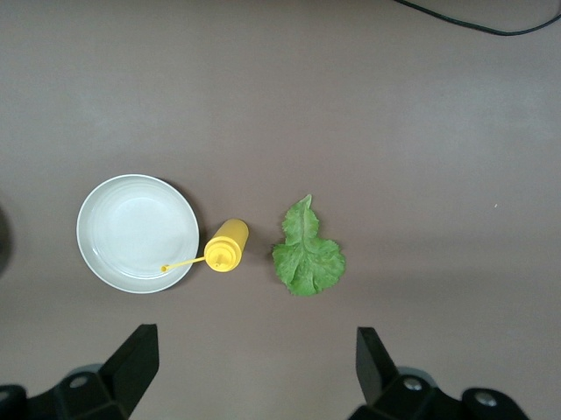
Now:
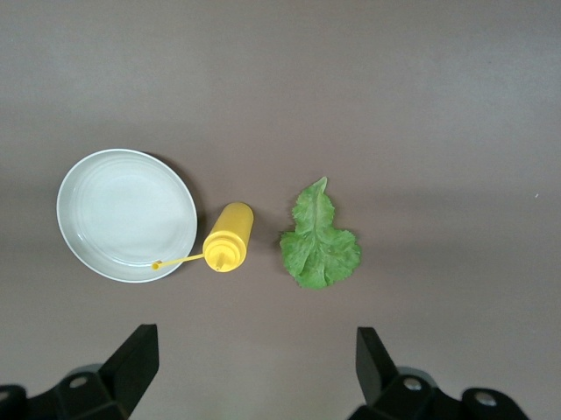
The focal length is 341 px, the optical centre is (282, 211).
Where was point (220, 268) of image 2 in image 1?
[218, 267]
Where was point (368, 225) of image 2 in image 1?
[350, 236]
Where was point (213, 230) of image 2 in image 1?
[213, 237]
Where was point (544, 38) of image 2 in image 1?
[484, 76]
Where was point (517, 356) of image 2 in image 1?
[497, 357]
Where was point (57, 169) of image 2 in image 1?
[78, 194]
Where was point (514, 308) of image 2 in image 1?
[488, 310]
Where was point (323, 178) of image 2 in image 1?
[308, 195]
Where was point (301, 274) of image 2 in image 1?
[292, 282]
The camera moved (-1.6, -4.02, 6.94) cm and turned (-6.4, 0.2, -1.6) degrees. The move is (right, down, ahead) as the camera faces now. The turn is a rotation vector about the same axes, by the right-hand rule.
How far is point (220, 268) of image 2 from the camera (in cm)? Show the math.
In image 1: (218, 267)
Lens distortion: small
With the camera's turn undone = (218, 267) rotated by (6.4, -0.2, 1.6) degrees = (217, 227)
Shift in y = 227 - 268 = -41 px
Pixels from centre = 227 - 211 = 16 px
Depth = (focal length · move down - pixels from centre · move ahead) / shift = (341 · (-4.02) - 16 · 6.94) / (-41) = (-1370.82 - 111.04) / (-41) = -1481.86 / (-41) = 36.1 cm
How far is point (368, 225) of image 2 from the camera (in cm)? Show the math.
In image 1: (350, 236)
Lens distortion: small
With the camera's turn undone = (350, 236) rotated by (6.4, -0.2, 1.6) degrees = (348, 200)
Shift in y = 200 - 225 = -25 px
Pixels from centre = 200 - 211 = -11 px
Depth = (focal length · move down - pixels from centre · move ahead) / shift = (341 · (-4.02) - (-11) · 6.94) / (-25) = (-1370.82 - (-76.34)) / (-25) = -1294.48 / (-25) = 51.8 cm
